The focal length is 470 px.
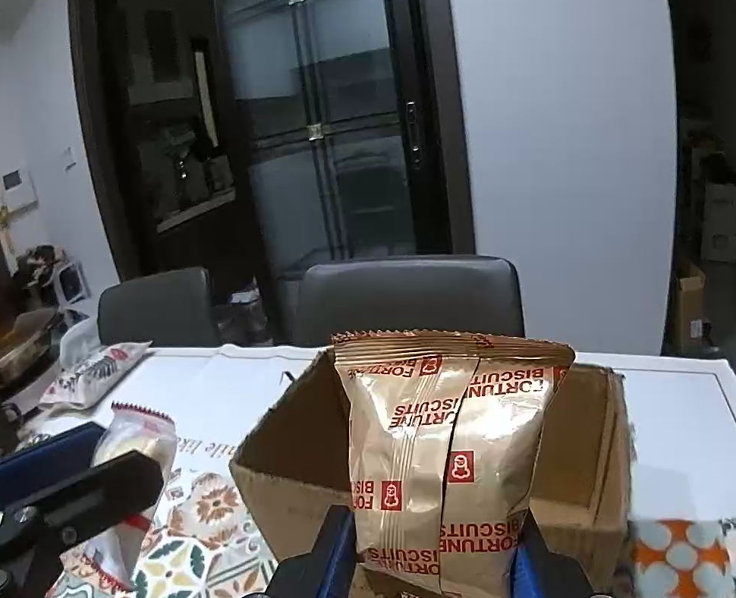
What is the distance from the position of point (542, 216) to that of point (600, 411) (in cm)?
107.5

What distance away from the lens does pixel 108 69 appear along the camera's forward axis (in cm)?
170.2

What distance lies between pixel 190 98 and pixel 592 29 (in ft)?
8.306

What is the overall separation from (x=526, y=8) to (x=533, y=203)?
1.893 ft

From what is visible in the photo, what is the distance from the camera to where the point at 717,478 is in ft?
1.099

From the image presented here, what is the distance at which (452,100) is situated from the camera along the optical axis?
1.230m

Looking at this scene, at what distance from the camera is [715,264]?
107.36 inches

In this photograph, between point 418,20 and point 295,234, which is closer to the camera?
point 418,20

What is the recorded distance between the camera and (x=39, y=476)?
0.125m

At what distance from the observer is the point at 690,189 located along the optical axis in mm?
2811

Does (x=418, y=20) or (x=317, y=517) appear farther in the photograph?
(x=418, y=20)

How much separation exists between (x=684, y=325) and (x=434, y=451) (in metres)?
1.487

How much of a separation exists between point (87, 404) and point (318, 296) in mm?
450

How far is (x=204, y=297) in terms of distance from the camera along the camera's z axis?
95.4 cm

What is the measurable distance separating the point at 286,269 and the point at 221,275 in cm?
94.7

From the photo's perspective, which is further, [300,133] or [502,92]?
[300,133]

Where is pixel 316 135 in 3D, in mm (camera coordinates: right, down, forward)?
(-182, -558, 1520)

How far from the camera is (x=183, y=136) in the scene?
115.96 inches

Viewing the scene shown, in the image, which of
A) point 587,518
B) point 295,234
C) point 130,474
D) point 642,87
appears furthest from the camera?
point 295,234

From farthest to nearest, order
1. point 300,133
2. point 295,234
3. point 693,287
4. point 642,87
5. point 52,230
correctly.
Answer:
point 52,230
point 295,234
point 300,133
point 693,287
point 642,87

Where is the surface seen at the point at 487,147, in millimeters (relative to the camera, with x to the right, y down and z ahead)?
(321, -439, 1252)

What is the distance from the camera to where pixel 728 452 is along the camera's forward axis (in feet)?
1.183

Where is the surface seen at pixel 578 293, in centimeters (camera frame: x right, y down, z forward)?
(63.1, -3.4, 132.0)
